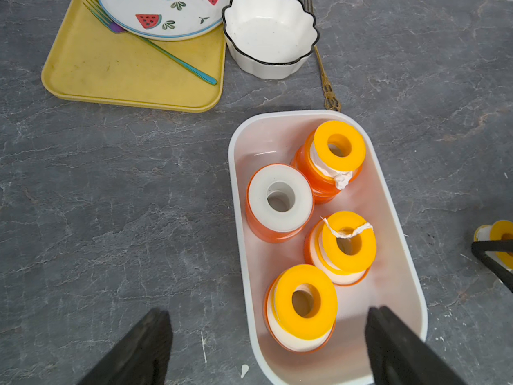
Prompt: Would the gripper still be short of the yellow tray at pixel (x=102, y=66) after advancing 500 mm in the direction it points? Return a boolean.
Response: False

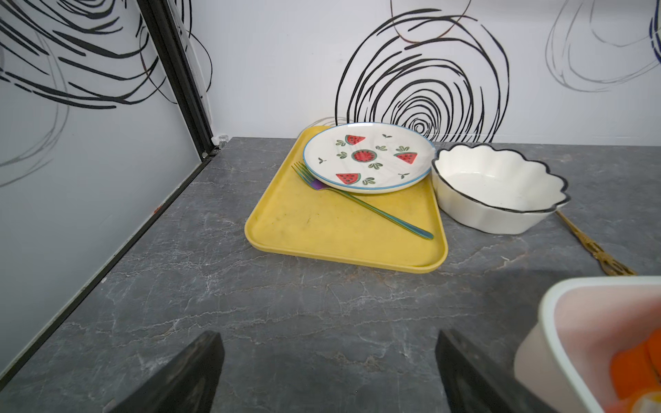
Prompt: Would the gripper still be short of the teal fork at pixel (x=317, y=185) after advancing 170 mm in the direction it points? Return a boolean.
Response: True

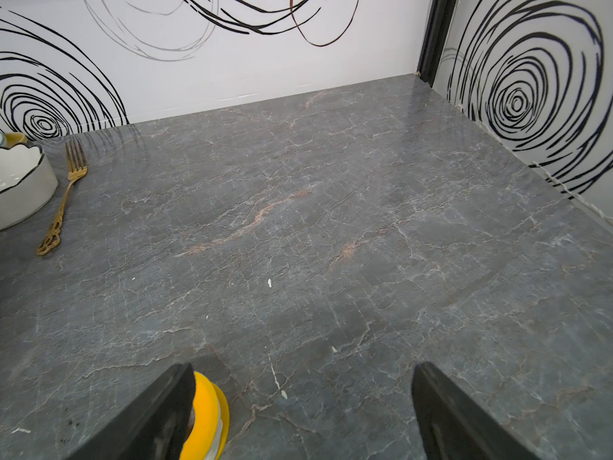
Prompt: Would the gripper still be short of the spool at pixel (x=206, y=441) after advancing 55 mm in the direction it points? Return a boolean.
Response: False

